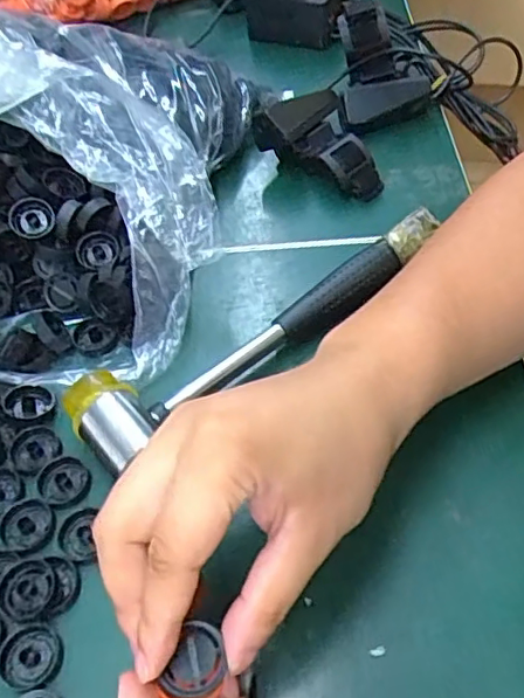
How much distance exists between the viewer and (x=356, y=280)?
0.392 m

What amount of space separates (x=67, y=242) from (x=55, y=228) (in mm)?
12

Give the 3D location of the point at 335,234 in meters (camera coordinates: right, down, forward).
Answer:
(0.050, -0.078, 0.444)

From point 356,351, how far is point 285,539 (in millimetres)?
86

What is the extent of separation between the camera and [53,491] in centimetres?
34.7

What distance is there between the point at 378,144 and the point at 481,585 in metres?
0.318

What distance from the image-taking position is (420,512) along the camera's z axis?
12.85 inches

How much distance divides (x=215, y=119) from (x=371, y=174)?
4.57 inches

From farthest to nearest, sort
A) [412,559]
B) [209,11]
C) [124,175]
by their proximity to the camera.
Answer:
[209,11], [124,175], [412,559]

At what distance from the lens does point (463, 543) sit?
319mm

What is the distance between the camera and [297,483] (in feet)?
0.784

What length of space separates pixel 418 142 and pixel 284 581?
363 mm

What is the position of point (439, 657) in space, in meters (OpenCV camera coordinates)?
(0.078, 0.134, 0.293)

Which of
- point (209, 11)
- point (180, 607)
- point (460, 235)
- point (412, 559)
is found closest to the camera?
point (180, 607)

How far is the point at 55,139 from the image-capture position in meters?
0.406

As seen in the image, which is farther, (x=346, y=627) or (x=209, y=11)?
(x=209, y=11)

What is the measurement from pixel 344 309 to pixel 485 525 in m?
0.144

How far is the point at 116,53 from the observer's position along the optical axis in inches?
18.97

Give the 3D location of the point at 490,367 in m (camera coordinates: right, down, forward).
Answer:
(0.117, 0.009, 0.331)

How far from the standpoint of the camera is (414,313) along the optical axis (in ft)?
0.977

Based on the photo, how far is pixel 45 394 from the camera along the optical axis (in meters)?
0.380

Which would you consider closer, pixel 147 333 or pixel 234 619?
pixel 234 619

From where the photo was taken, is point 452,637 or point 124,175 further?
point 124,175
